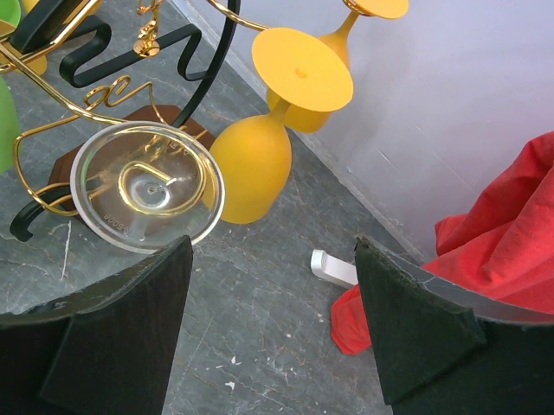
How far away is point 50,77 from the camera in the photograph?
1.479ft

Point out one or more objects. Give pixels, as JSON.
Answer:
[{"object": "hanging clear glass", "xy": [148, 186]}]

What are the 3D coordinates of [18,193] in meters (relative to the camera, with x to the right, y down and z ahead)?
(-0.285, -0.017, 0.369)

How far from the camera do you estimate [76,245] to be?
369 millimetres

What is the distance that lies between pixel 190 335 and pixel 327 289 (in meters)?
0.20

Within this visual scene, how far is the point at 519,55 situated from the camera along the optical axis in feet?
1.15

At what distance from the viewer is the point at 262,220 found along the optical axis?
47.9cm

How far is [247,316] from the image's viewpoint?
0.41 metres

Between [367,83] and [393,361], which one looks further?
[367,83]

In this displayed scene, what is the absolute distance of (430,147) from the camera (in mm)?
459

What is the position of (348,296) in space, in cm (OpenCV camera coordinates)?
(9.3, 11.4, 43.7)

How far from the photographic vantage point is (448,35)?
0.38 metres

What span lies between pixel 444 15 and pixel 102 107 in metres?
0.45

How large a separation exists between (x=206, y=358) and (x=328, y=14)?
0.47m

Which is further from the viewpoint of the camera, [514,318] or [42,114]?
[42,114]

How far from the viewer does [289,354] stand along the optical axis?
0.41 meters

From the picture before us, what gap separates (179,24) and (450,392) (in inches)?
26.96

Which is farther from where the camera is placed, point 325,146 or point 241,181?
point 325,146
